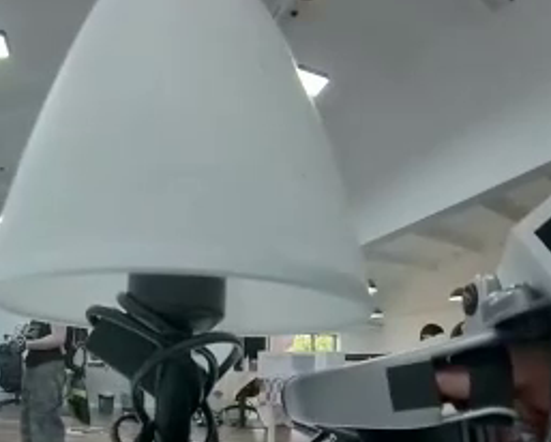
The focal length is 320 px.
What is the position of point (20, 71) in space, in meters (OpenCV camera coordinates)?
(-2.215, -1.627, 2.509)

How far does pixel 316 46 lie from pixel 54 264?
11.251ft

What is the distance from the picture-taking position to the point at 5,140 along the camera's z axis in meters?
3.207

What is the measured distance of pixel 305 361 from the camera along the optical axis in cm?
272.1

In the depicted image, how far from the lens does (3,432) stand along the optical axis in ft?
6.490

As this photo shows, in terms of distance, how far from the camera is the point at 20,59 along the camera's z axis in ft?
7.839

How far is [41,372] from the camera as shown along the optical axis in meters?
1.512

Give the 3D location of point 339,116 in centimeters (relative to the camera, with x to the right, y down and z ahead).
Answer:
(75.6, -119.3, 403.3)

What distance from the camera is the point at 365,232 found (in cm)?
373.3

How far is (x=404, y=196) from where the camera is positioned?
3.364m

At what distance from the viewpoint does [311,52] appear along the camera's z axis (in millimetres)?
3149

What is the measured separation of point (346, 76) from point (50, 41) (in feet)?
8.959

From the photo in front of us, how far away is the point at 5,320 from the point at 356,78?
18.792 ft

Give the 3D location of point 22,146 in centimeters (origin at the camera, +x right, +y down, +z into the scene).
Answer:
(-305.7, -118.1, 342.7)

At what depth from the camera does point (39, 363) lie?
5.023 feet
